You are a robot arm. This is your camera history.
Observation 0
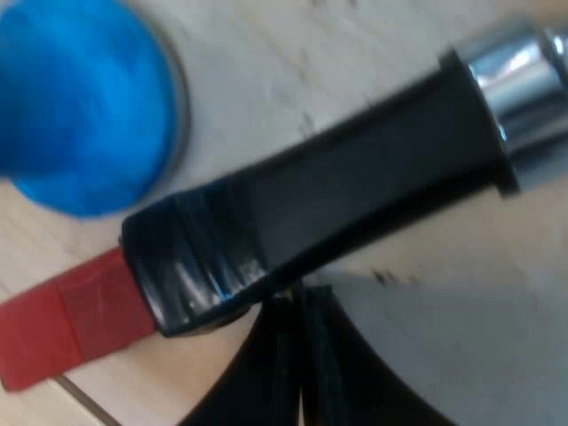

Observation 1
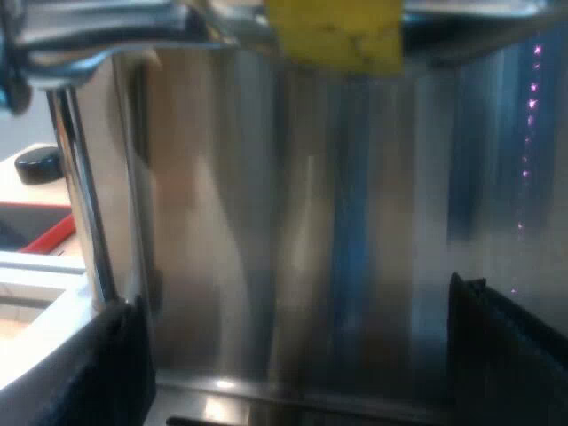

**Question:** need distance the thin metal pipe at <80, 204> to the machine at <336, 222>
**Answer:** 77 millimeters.

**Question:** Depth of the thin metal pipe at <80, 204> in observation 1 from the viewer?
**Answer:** 165 millimeters.

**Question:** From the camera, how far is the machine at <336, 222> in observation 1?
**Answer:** 161 millimeters.

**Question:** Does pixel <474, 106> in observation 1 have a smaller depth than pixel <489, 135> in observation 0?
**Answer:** No.

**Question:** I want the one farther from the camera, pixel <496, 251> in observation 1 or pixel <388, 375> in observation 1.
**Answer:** Pixel <388, 375> in observation 1.

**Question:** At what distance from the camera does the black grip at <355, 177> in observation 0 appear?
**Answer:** 90 millimeters.

